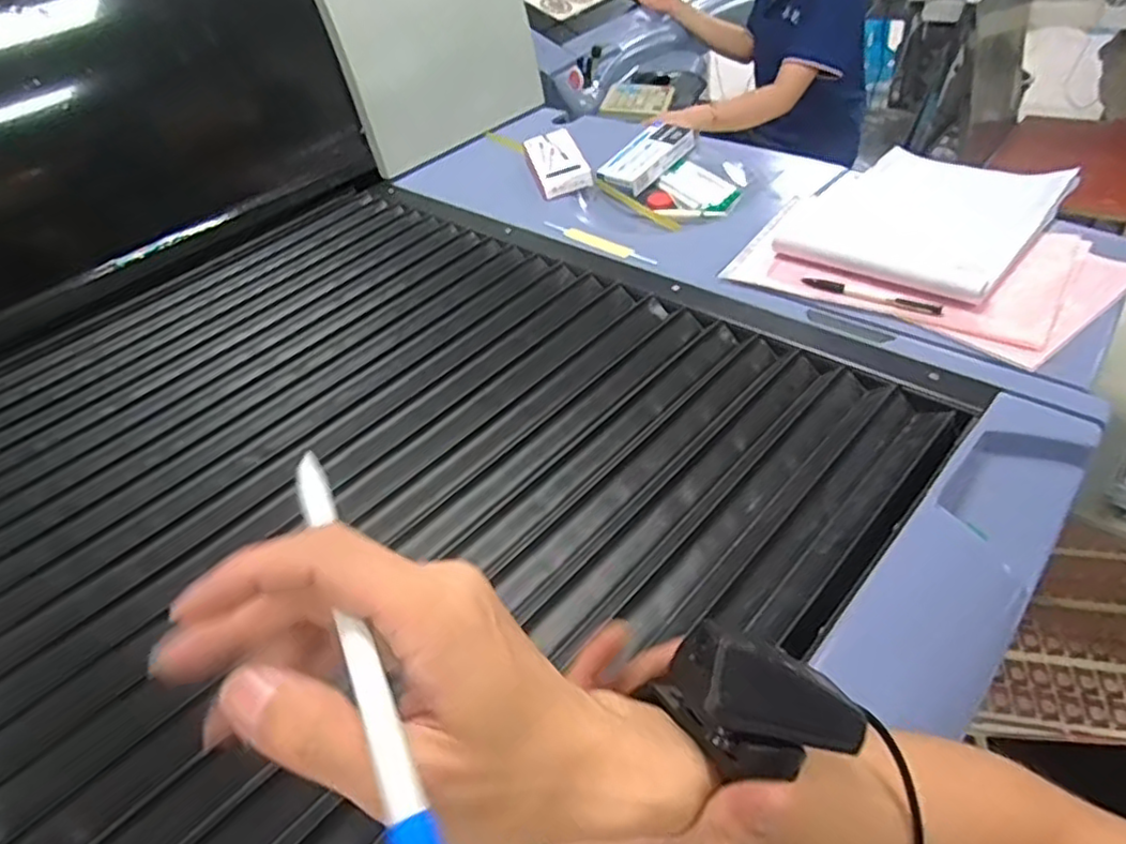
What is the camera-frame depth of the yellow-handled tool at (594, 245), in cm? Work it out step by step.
Edges: (545, 224), (654, 264)
True size across the line of sight ≈ 14.8 cm
Size in pixels = √((654 − 545)² + (264 − 224)²) = 116 px
Focal length ≈ 680 px
Distance from the camera = focal length × true size ÷ size in pixels = 680 × 14.8 ÷ 116 = 86.8 cm
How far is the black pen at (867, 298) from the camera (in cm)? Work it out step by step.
Edges: (801, 279), (942, 312)
True size across the line of sight ≈ 14.5 cm
Size in pixels = √((942 − 801)² + (312 − 279)²) = 145 px
Distance from the camera = focal length × true size ÷ size in pixels = 680 × 14.5 ÷ 145 = 68.0 cm
